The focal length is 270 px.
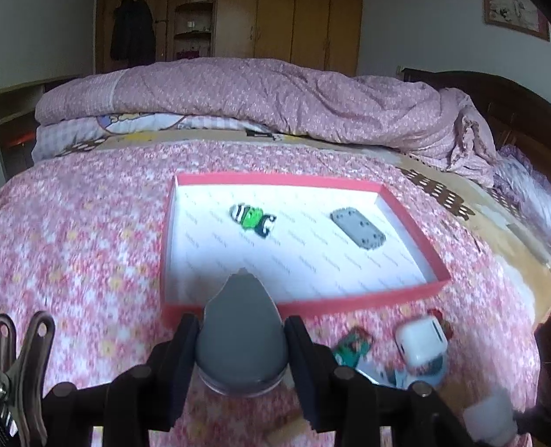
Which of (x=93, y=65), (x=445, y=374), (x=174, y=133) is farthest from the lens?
(x=93, y=65)

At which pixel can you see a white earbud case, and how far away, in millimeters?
(423, 340), 194 millimeters

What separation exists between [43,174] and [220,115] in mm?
496

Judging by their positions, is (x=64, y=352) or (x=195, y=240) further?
(x=195, y=240)

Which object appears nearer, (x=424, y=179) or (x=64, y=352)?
(x=64, y=352)

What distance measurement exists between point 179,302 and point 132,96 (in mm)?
668

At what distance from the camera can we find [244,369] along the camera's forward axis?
9.6 centimetres

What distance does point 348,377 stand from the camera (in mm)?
74

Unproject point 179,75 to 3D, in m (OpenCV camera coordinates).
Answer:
(-0.265, -0.450, 0.671)

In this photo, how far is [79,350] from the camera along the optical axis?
0.476 ft

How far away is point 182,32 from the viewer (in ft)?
7.924

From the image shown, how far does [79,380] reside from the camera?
0.422 feet

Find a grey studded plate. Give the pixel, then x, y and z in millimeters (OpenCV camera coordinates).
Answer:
(358, 230), at (98, 7, 305)

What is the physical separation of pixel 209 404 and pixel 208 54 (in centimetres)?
315.5

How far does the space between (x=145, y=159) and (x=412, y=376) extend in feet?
1.615

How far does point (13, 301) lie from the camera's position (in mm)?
149

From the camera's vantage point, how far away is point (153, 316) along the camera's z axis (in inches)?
7.30

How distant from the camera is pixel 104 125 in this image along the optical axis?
61.7cm

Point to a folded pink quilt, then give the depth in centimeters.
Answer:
(251, 98), 70.0 centimeters

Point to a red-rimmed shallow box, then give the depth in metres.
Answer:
[316, 266], 0.257 metres

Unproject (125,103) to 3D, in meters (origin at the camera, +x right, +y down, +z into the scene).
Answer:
(-0.400, -0.350, 0.606)
